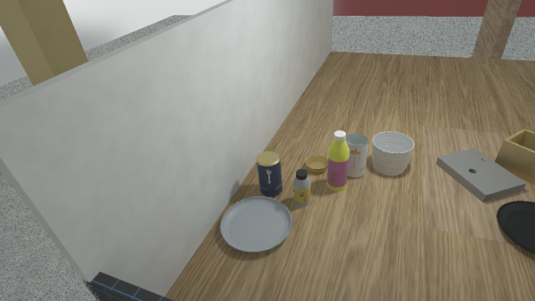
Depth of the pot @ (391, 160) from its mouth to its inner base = 3.4 inches
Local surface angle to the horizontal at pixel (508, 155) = 90°
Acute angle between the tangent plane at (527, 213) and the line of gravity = 88°
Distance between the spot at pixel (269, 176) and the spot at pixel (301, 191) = 3.7 inches
